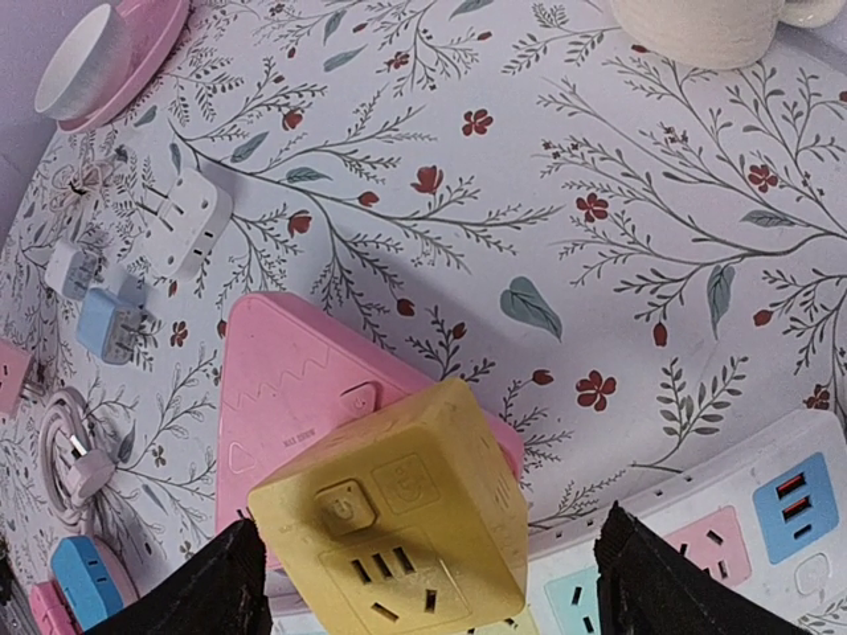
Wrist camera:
Q1. After a horizontal flip of the picture, would the white adapter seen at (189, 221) sit further to the right or left than the cream mug?
A1. right

Q2. Which side of the cream mug needs a block so the white adapter can't slide sideways into it, right or left, from the camera's view?
A2. left

Q3. Which fits the blank to make this false, farther from or closer to: 'the cream mug is ___ the camera than the white adapter'?
A3. farther from

Q4. Would a depth camera at this viewpoint give the white adapter a greater depth reading than the cream mug?
A4. yes

Q5. Using the usual image convention with the origin at the top-left corner, which has a smaller row index: the cream mug or the white adapter?
A5. the cream mug

Q6. Counting pixel rows from the top of the image, which of the white adapter or the cream mug has the higher row index?
A6. the white adapter

